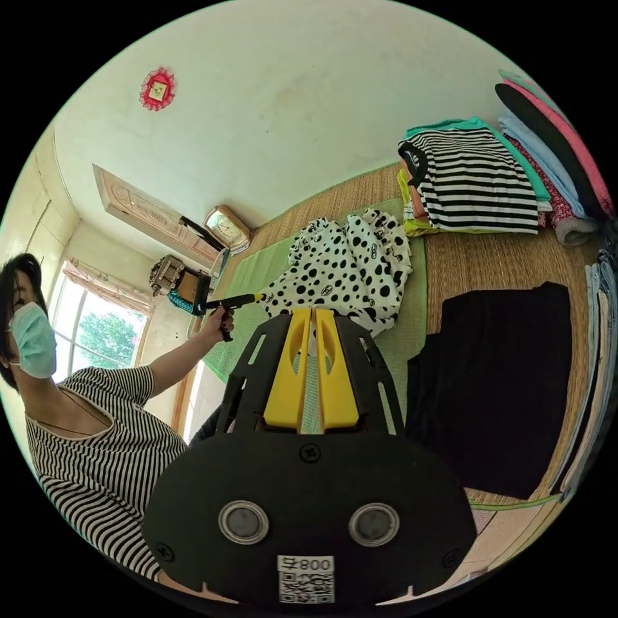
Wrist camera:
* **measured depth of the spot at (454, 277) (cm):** 31.9
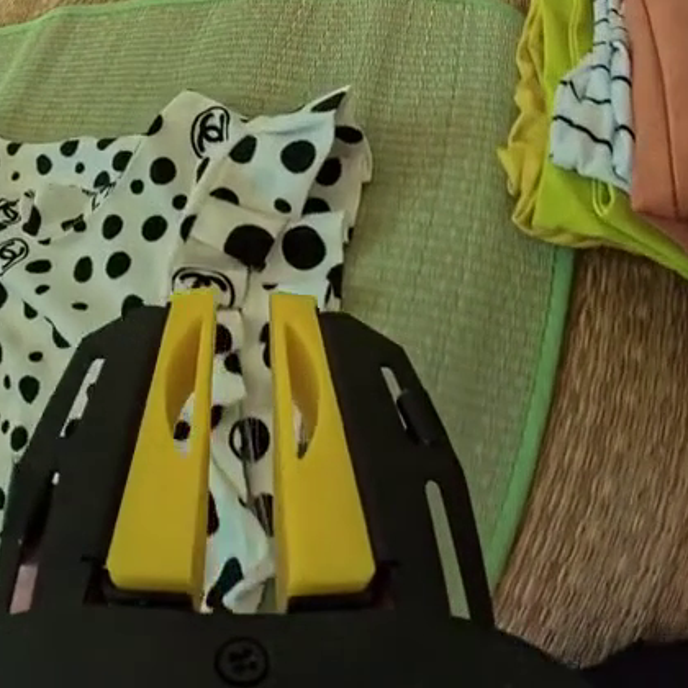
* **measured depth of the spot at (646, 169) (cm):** 15.3
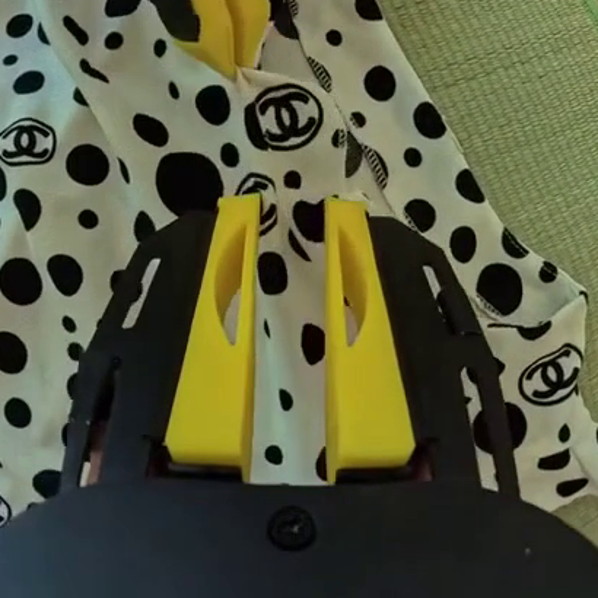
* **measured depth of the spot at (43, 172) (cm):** 18.1
